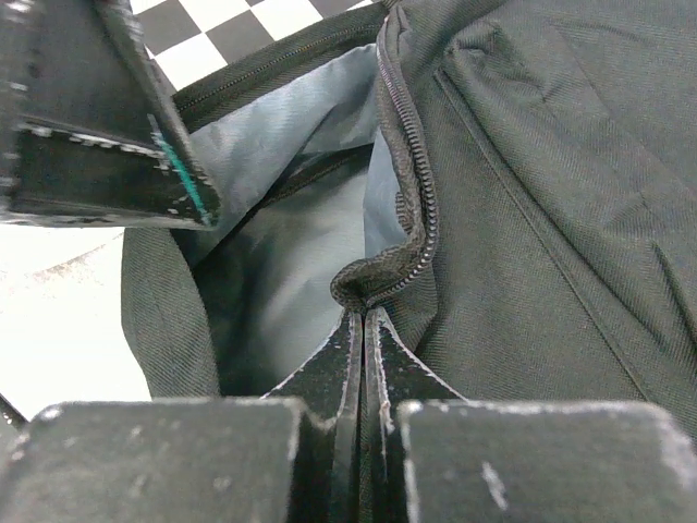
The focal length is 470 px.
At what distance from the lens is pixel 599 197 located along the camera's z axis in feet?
0.590

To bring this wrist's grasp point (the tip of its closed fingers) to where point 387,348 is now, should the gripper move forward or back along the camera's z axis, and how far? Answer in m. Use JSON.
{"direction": "back", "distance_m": 0.043}

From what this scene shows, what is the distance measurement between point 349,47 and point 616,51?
11.6 centimetres

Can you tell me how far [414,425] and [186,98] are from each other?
0.188 meters

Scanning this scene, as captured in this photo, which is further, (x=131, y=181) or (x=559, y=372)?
(x=559, y=372)

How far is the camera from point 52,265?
0.280 m

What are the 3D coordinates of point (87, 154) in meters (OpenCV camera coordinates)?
(-0.073, -0.030, 0.135)

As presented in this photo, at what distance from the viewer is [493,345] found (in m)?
0.181

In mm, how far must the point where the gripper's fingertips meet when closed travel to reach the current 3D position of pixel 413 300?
34

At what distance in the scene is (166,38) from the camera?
32.1 centimetres

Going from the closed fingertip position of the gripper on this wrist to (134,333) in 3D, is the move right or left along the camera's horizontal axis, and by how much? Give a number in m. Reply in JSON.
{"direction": "left", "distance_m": 0.084}

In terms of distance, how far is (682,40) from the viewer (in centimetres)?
19.7

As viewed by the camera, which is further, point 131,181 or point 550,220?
point 550,220

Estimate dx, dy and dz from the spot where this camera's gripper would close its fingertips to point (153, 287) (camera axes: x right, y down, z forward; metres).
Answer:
(-0.078, -0.008, 0.030)

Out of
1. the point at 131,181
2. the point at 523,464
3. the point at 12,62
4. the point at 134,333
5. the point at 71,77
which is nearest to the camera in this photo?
the point at 523,464

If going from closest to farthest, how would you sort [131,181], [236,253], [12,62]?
1. [12,62]
2. [131,181]
3. [236,253]

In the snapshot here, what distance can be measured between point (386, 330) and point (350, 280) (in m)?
0.024

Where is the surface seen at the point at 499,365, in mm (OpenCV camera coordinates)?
(59, 40, 179)

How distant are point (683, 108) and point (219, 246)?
0.707ft

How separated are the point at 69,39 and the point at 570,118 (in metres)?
0.178

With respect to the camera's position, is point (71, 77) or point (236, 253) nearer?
point (71, 77)

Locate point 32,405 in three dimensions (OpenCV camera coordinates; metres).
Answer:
(-0.172, 0.079, 0.262)

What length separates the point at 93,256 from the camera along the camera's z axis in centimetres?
28.4

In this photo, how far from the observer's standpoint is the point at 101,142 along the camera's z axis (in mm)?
136

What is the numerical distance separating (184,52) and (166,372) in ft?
0.778

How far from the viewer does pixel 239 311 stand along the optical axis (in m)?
0.225

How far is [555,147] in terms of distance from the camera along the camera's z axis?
185mm
